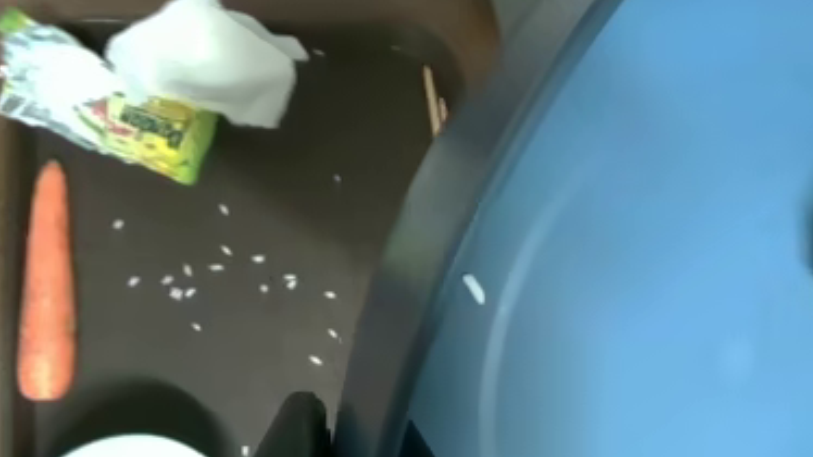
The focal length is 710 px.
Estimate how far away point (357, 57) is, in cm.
50.5
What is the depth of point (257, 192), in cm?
45.5
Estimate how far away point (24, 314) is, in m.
0.382
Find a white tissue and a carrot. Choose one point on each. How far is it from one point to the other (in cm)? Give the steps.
White tissue: at (196, 55), depth: about 44.6 cm
Carrot: at (46, 299), depth: about 38.2 cm
Gap in the image plane: about 15.9 cm
Depth gap = 44.6 - 38.2 = 6.4 cm
Total distance = sqrt(gap in the image plane^2 + depth gap^2) = sqrt(15.9^2 + 6.4^2) = 17.1 cm
